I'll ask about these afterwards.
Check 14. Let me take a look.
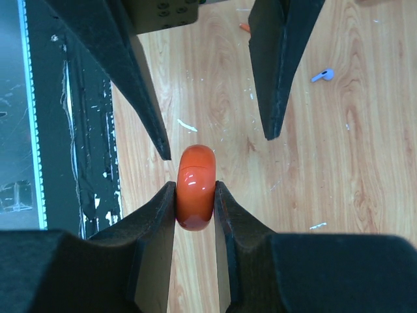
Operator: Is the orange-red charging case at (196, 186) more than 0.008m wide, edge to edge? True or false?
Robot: true
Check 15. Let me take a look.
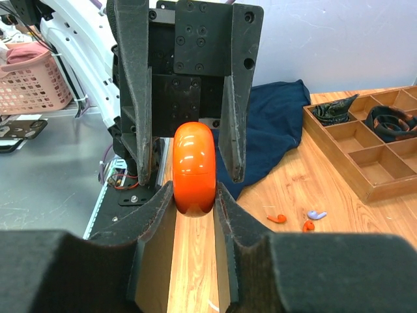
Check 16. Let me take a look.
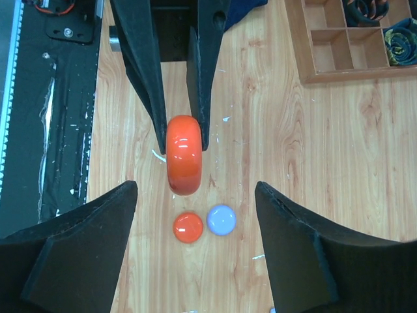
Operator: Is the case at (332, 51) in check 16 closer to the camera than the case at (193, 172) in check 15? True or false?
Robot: false
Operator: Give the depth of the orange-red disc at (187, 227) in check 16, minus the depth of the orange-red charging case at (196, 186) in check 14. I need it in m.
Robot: 0.283
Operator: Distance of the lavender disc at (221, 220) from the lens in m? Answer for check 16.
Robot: 0.422
